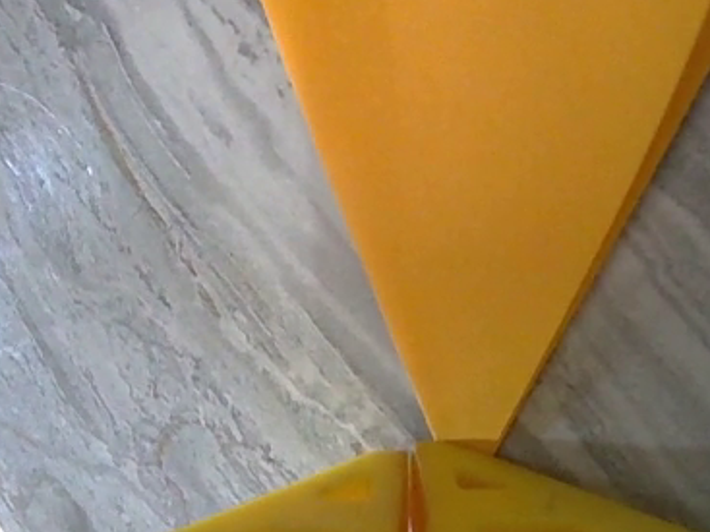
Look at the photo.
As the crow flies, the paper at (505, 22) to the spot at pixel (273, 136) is 3 cm.
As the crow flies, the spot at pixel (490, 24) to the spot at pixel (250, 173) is 4 cm.
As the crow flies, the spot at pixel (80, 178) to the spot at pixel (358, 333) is 6 cm.
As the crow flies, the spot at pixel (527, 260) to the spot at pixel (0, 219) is 11 cm.
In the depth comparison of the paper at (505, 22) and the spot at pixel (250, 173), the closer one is the paper at (505, 22).
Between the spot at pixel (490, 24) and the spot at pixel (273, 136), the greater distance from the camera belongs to the spot at pixel (273, 136).
